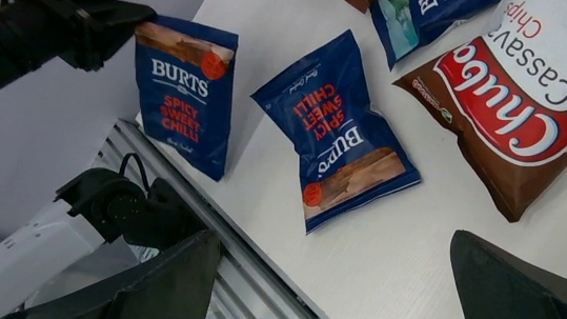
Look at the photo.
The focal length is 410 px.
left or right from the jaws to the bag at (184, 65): left
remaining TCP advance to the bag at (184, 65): 13 in
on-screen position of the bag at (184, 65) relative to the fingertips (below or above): above
